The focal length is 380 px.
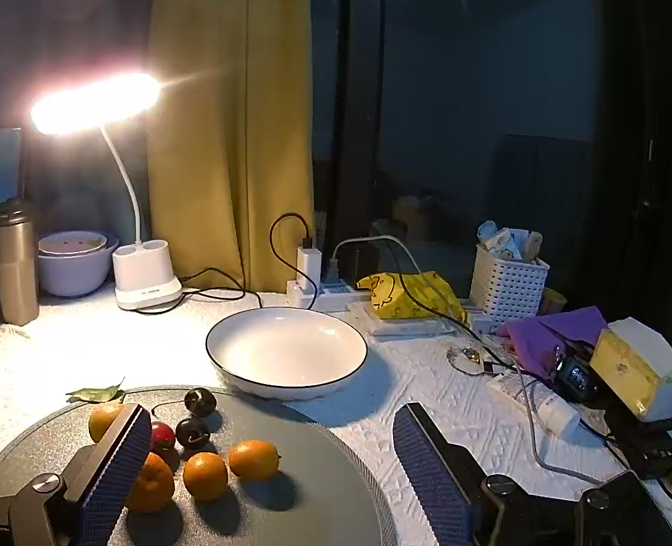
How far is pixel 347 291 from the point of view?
57.4cm

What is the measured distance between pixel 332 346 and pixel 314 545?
263 millimetres

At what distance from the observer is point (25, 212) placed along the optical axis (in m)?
0.353

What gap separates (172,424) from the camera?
0.285m

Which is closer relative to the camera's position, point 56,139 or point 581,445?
point 581,445

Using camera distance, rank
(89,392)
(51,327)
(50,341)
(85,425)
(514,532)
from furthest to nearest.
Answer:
(51,327) → (50,341) → (89,392) → (85,425) → (514,532)

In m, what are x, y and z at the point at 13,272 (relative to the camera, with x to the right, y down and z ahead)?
(-0.408, -0.011, 0.350)

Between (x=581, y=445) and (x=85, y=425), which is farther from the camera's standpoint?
(x=581, y=445)

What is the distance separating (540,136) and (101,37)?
857mm

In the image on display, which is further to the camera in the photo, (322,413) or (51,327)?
(51,327)

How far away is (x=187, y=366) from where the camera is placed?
0.377m

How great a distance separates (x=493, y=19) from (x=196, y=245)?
2.388 ft

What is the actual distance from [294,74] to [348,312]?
1.151 ft

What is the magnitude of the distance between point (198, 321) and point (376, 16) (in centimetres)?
57.6

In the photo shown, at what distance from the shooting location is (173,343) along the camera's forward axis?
0.421 m

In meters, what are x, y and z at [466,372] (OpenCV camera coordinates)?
(0.163, 0.117, 0.428)

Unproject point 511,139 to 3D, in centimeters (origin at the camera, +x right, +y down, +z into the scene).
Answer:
(36.9, -27.8, 68.4)

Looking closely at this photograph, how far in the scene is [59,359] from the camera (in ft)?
1.095

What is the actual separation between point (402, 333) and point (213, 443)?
30.2cm

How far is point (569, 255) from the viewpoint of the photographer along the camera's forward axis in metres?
0.834

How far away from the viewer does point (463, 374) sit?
426mm

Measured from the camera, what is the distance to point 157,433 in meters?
0.242

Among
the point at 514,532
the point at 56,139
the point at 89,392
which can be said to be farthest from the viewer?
the point at 56,139
